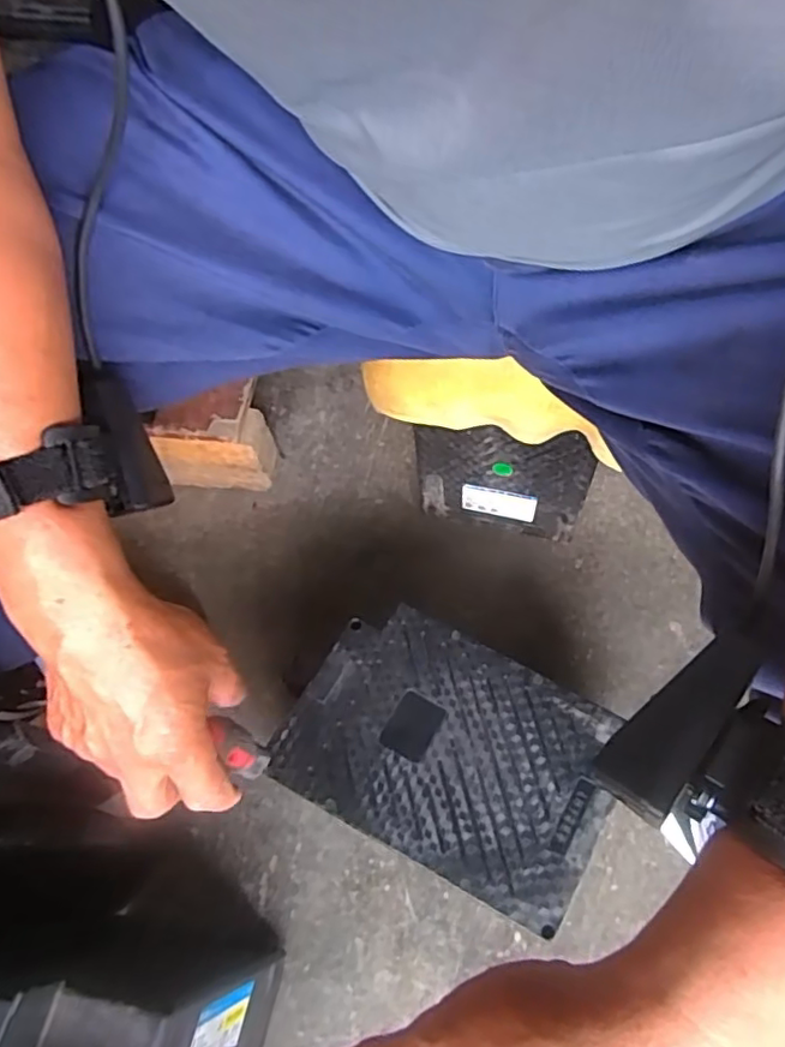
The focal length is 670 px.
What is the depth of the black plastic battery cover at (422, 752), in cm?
53.3
